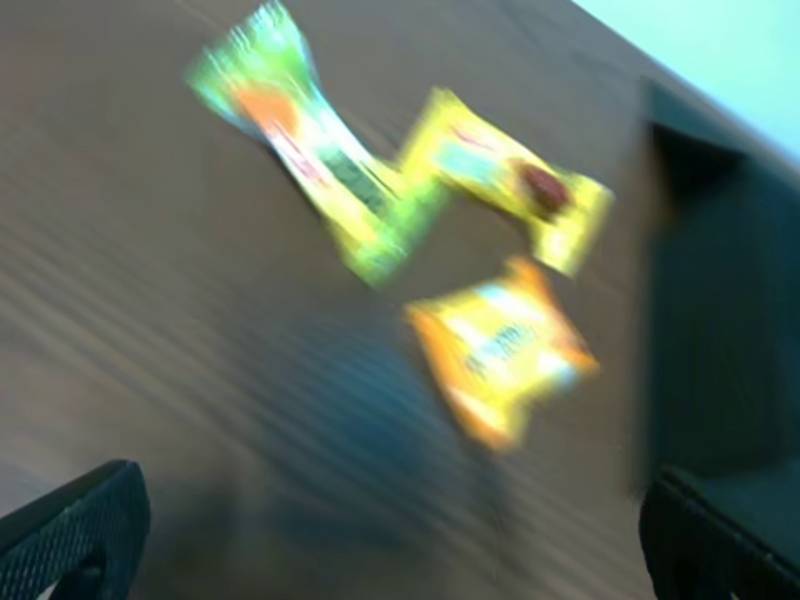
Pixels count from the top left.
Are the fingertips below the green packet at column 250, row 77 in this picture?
yes
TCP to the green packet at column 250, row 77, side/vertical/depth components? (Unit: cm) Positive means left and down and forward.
(6.2, -5.6, 18.5)
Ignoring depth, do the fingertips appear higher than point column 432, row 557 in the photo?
yes
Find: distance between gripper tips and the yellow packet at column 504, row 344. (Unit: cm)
14.2
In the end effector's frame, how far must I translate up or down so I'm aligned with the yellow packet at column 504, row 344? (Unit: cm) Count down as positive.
4.4
